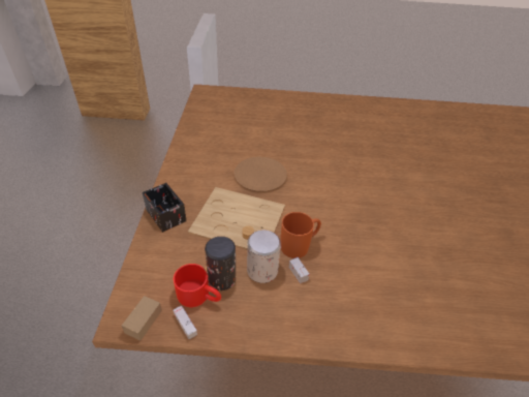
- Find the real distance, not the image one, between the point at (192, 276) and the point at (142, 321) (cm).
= 15
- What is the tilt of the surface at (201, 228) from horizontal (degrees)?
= 1
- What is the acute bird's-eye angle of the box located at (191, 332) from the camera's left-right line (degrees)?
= 55
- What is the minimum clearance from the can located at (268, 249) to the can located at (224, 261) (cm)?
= 3
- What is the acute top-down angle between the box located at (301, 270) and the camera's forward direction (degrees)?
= 29
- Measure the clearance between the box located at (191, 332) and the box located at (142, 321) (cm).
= 3
